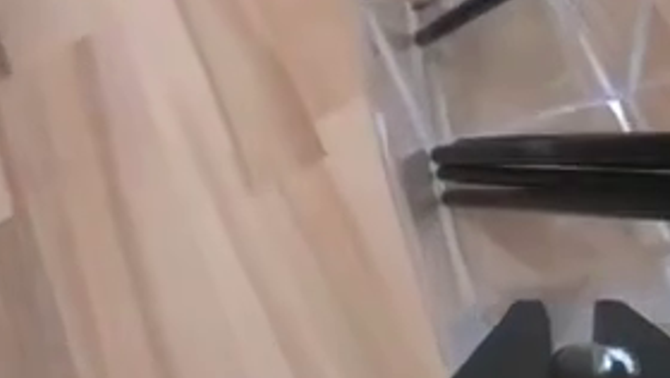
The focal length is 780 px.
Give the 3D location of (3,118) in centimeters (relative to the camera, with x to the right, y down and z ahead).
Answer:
(-10.7, -2.3, 28.3)

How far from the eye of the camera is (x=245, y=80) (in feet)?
0.863

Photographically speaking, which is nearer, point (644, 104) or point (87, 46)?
point (644, 104)

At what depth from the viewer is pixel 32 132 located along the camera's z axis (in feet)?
0.913

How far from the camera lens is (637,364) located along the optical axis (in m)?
0.078

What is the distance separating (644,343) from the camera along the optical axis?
83 millimetres

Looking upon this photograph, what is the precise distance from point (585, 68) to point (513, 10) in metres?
0.030

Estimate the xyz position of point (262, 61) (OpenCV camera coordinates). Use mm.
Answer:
(-22, -42, 264)

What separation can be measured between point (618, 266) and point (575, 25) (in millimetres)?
80

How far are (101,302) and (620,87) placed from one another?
16.9 cm

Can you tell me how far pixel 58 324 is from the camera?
0.252 m

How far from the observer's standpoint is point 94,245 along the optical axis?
10.14 inches

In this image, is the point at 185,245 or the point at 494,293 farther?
the point at 185,245

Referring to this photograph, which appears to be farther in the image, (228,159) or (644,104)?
(228,159)

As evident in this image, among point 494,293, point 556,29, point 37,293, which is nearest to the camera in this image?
point 494,293

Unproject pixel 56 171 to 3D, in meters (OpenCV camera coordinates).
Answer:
(-0.087, -0.006, 0.271)

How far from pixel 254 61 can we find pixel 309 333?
0.093m

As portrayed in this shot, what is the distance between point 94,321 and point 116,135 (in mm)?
60

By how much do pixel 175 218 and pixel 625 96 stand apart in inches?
5.62

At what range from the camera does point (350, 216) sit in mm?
237

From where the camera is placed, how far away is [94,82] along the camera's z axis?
279mm

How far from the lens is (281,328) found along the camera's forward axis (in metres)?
0.231

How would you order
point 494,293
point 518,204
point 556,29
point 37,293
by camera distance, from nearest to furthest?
point 518,204
point 494,293
point 556,29
point 37,293
